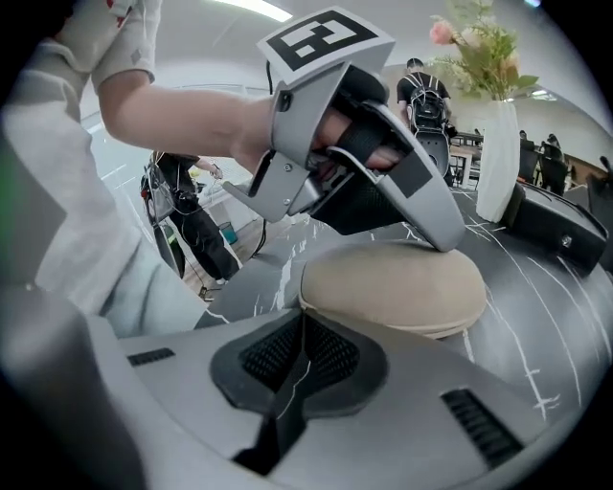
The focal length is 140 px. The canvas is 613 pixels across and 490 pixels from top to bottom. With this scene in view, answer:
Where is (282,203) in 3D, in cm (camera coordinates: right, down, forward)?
(-2.0, -3.0, 11.4)

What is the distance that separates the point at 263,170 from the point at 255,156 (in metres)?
0.017

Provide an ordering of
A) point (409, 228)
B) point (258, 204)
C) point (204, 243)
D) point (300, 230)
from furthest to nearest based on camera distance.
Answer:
1. point (204, 243)
2. point (300, 230)
3. point (409, 228)
4. point (258, 204)

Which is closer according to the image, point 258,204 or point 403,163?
point 403,163

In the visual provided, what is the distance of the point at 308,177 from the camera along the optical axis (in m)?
0.109

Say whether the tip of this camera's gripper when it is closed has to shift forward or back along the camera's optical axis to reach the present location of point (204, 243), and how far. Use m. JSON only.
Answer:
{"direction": "forward", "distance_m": 0.784}

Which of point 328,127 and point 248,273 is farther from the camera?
point 248,273

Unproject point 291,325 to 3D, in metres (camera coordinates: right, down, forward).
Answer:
(-0.008, 0.049, 0.075)

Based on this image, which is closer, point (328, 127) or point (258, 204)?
point (328, 127)

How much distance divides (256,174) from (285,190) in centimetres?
3.2

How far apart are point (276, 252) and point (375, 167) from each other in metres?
0.194

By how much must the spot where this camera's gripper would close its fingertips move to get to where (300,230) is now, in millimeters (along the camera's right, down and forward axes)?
(-5, -73, 175)

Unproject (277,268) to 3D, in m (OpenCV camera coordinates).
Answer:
(-0.042, 0.041, 0.204)

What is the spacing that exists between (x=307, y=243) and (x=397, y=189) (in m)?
0.171

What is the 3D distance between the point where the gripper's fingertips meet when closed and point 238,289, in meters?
0.116

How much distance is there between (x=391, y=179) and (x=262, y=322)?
110 mm

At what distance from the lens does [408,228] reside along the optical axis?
207mm

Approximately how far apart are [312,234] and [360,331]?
20.7 cm

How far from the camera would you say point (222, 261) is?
1028mm

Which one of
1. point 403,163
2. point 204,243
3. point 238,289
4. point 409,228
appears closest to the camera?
point 403,163

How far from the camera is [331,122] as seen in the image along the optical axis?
8.2 centimetres

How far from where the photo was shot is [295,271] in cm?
19.0

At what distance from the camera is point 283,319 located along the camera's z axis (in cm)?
7.4

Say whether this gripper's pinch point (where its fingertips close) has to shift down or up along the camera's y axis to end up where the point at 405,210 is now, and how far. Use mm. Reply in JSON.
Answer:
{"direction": "up", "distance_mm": 74}

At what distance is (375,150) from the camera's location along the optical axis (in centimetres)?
8.3

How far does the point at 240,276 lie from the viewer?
206 millimetres

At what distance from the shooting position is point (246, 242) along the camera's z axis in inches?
69.05
